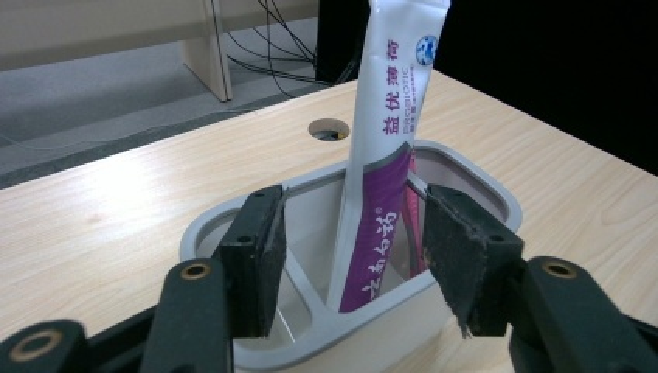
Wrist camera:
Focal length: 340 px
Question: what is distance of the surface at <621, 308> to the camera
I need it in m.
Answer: 0.253 metres

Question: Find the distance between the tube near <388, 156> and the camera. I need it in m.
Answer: 0.149 metres

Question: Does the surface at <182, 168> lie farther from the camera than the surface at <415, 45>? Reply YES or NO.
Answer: YES

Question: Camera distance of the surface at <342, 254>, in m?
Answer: 0.172 metres

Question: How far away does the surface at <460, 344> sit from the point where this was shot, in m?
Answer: 0.225 metres

